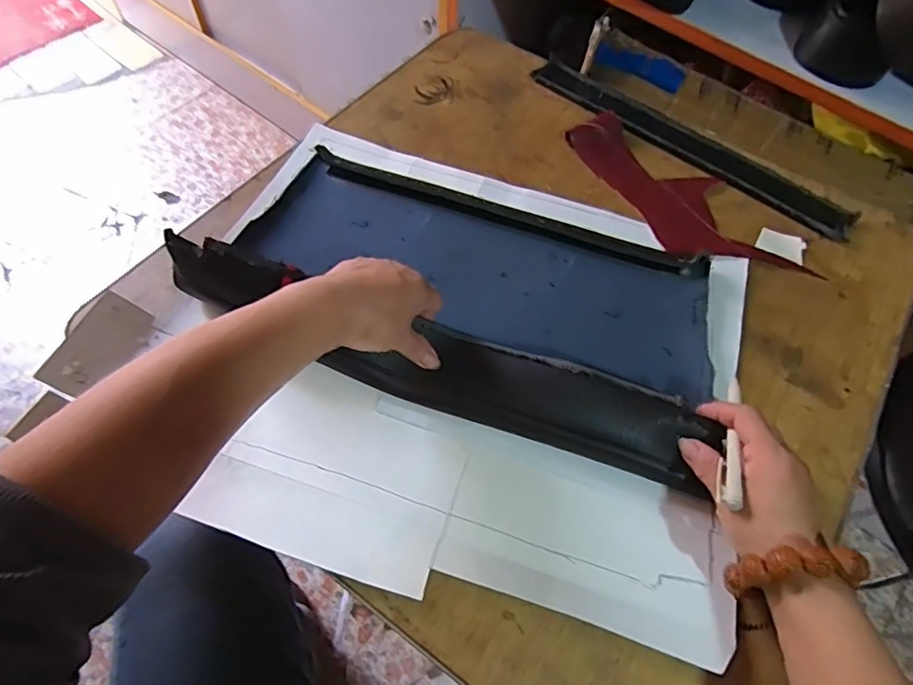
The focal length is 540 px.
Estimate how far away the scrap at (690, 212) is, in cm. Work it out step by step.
Endpoints: (567, 131), (825, 279)
Real span ≈ 30.7 cm
Span in pixels = sqrt((825 - 567)^2 + (279 - 131)^2) = 297 px
Depth = focal length * real span / span in pixels = 540 * 30.7 / 297 = 55.8 cm
